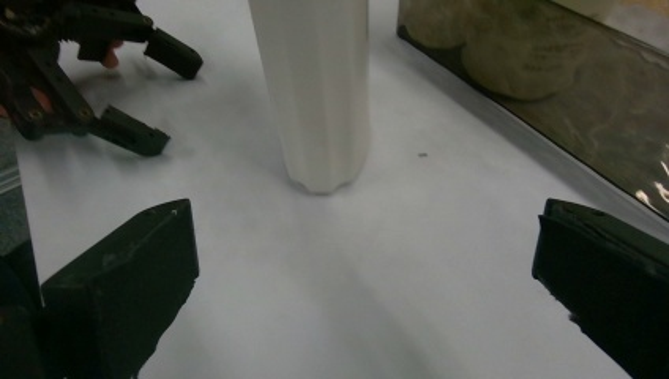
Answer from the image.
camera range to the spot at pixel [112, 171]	23.3 centimeters.
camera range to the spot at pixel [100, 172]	23.3 centimeters.
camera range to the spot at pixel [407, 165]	22.1 centimeters.
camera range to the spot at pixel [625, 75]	16.9 centimeters.
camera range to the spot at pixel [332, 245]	19.2 centimeters.
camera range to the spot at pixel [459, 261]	18.3 centimeters.
